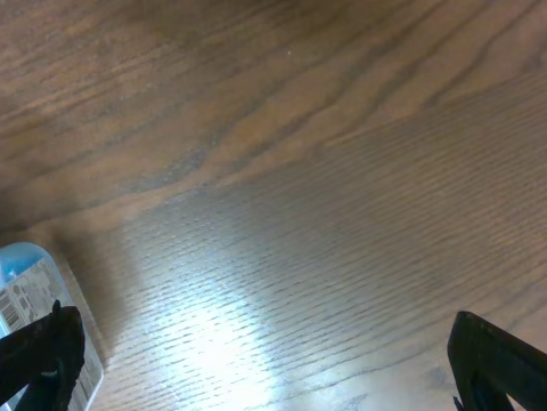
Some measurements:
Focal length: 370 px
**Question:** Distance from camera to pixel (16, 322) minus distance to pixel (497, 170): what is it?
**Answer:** Approx. -0.063 meters.

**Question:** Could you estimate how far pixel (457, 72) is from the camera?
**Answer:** Approx. 0.230 meters.

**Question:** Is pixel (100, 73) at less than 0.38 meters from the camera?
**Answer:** Yes.

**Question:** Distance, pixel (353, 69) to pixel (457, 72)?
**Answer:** Approx. 0.065 meters.

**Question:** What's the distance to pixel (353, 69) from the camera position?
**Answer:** Approx. 0.226 meters.

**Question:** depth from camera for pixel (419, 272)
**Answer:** Approx. 0.256 meters.

